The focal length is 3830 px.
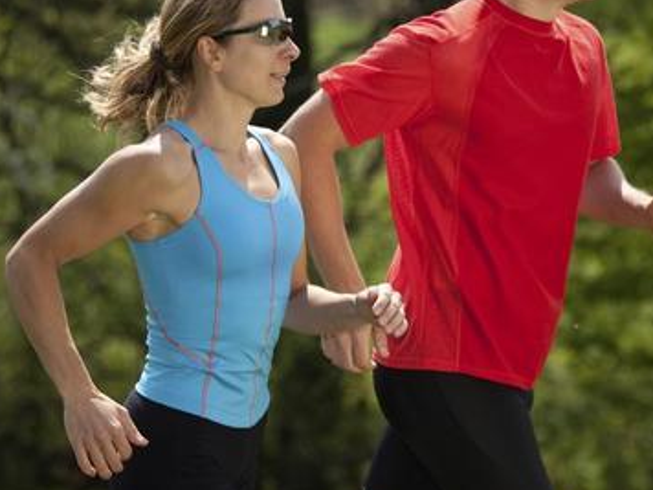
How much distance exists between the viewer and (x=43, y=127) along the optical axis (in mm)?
22020

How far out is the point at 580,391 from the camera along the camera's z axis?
23450 mm

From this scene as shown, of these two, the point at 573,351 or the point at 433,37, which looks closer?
the point at 433,37

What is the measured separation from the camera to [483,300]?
8.41 m

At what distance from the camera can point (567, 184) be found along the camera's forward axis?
8.56 meters

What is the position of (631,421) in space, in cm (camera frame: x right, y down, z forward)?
(185, 107, 2322)

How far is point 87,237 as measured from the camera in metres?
7.45

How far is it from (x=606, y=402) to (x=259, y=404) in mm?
15550

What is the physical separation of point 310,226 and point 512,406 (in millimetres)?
610

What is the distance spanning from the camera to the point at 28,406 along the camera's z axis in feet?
72.6

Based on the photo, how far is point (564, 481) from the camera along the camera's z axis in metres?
24.5

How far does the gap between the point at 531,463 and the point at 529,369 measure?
0.23 metres

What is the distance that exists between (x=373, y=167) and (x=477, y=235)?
14.2 meters

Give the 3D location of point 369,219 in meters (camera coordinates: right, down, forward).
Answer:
(0.25, -0.15, 22.37)

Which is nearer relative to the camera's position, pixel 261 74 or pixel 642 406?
pixel 261 74

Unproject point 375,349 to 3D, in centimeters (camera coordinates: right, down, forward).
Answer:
(11, 24, 863)

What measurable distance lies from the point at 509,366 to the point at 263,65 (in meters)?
1.04

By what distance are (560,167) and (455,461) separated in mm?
693

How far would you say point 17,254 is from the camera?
7.45 metres

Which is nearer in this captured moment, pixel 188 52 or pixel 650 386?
pixel 188 52

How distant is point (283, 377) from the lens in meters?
21.2
